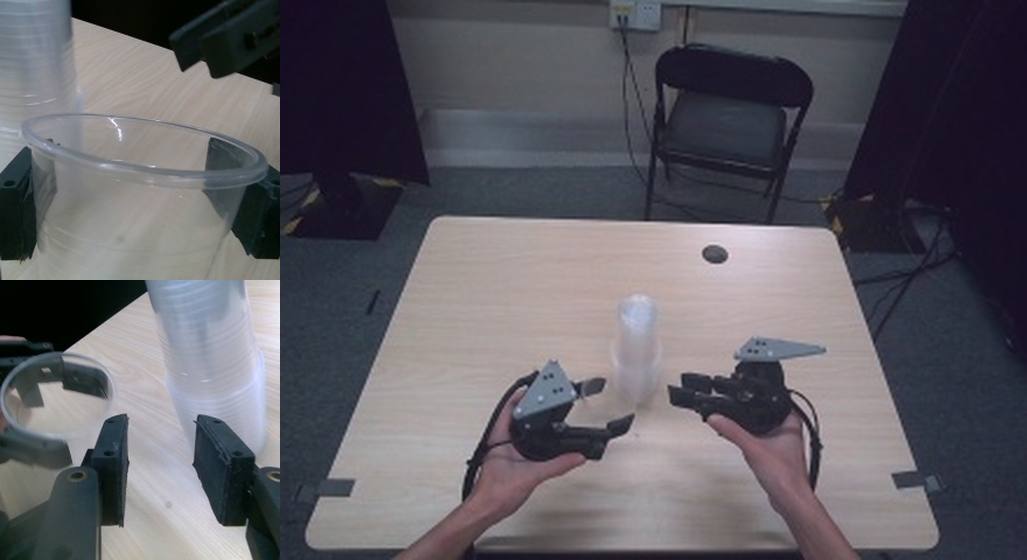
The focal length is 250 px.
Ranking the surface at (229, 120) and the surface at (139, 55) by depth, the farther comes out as the surface at (139, 55).
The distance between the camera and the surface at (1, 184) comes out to 6.6 centimeters.
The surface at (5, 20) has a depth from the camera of 10.5 centimeters.
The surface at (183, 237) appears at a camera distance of 6.4 centimeters.
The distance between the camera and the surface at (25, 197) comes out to 6.9 centimeters.
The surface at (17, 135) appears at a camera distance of 14.0 centimeters.
